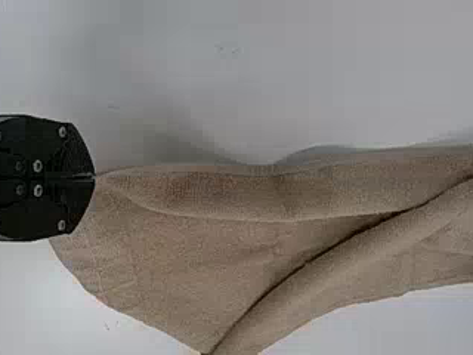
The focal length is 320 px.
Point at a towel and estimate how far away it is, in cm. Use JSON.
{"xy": [225, 250], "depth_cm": 29.8}
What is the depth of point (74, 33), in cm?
29.2
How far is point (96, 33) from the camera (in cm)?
29.3
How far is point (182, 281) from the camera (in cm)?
30.5
